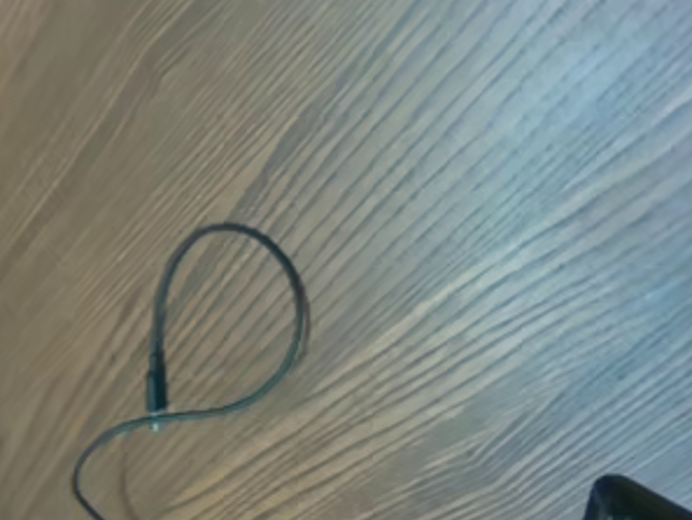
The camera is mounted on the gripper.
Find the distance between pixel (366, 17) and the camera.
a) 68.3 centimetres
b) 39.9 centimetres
b
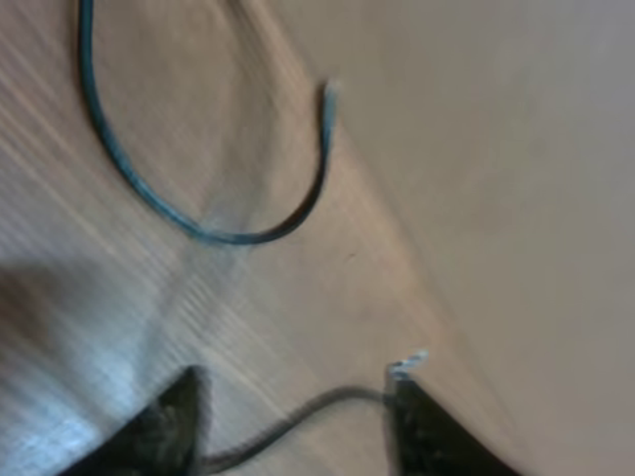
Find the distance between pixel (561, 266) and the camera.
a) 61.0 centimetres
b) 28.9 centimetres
b
